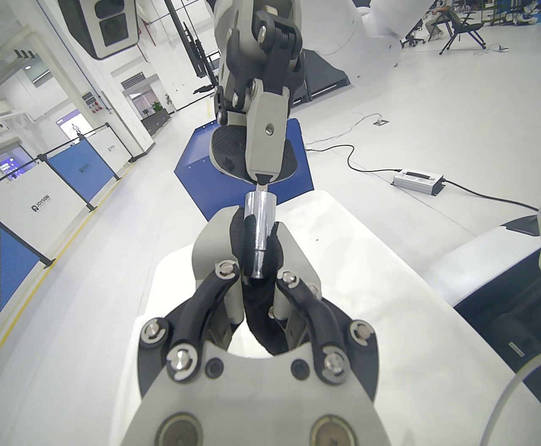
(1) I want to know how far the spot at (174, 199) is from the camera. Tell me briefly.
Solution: The camera is 2.59 m from the spot at (174, 199).
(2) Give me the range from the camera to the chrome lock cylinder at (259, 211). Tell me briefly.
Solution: That's 0.12 m.
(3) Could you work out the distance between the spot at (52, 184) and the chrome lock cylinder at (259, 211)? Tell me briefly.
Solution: Best guess: 4.45 m.
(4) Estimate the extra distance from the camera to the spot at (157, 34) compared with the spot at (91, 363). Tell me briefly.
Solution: The gap is 3.94 m.
